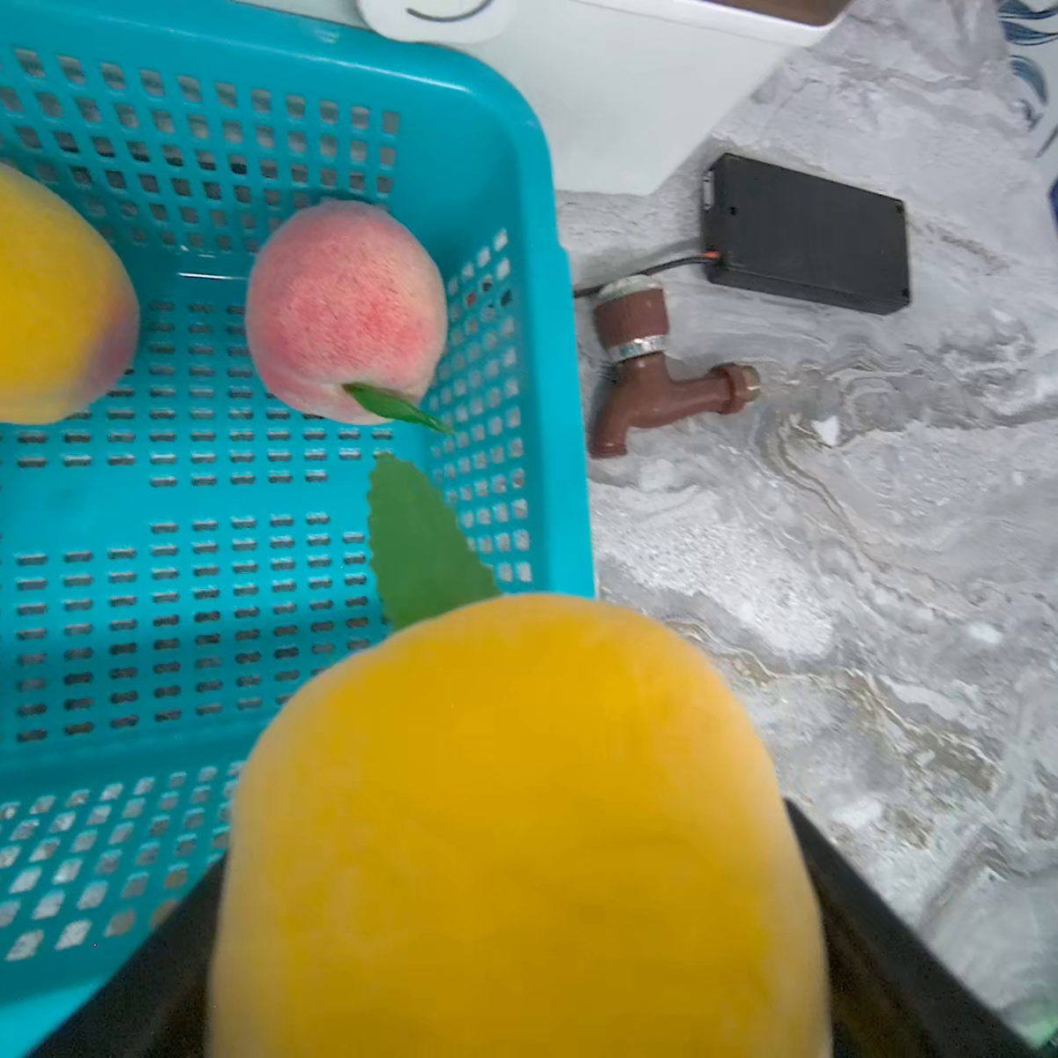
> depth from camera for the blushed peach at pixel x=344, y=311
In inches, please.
7.9 inches
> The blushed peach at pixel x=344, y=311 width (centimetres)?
6.9 centimetres
